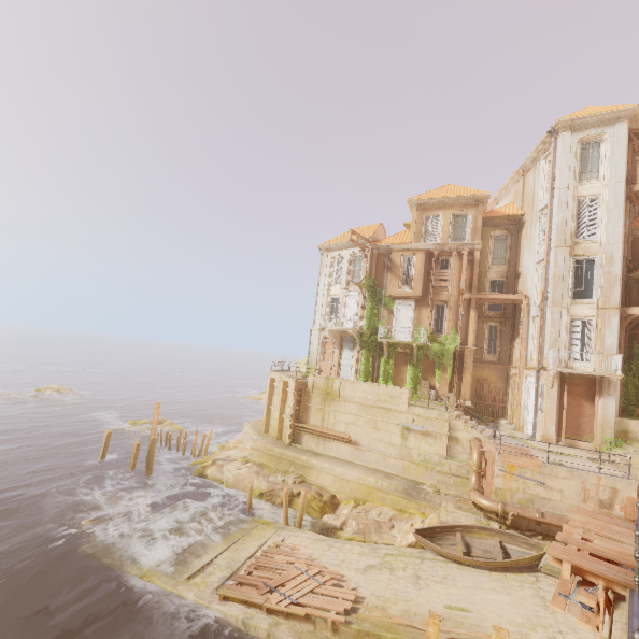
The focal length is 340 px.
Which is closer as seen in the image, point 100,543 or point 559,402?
point 100,543

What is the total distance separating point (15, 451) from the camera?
2851 cm

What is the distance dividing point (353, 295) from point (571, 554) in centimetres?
2608

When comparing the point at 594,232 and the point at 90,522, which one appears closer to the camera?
the point at 90,522

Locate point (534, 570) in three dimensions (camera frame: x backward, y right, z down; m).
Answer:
(-14.19, 8.86, 10.41)

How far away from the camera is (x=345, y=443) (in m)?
24.4

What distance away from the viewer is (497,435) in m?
22.5

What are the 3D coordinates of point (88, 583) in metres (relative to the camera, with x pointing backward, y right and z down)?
(-14.48, -10.13, 11.61)

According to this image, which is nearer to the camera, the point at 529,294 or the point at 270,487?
the point at 270,487

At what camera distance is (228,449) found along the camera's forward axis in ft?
98.9

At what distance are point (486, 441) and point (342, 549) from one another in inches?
408

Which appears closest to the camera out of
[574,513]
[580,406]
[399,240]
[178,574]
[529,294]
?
[574,513]

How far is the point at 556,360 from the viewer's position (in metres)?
21.6

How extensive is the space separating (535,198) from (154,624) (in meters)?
33.5

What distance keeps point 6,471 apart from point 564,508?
3541 centimetres

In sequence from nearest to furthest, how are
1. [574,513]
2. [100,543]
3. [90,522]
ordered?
[574,513] → [100,543] → [90,522]

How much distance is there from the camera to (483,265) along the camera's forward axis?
29.3 metres

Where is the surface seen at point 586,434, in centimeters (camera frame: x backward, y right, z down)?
(-2063, 1579, 682)

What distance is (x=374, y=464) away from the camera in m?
23.2

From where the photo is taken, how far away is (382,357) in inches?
1150

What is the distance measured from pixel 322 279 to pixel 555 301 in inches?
759

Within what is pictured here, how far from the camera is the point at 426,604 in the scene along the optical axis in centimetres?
1243

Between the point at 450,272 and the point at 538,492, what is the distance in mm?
17252
